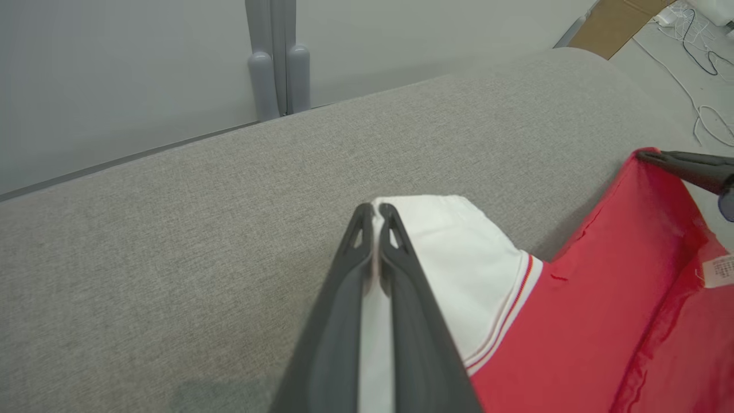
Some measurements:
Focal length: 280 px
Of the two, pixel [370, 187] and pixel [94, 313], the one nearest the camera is pixel [94, 313].
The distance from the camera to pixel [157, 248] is 174 mm.
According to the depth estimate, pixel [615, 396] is 180 mm from the camera.
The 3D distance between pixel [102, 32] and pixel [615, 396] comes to 607 mm.
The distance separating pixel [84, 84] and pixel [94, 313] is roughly 364 mm.
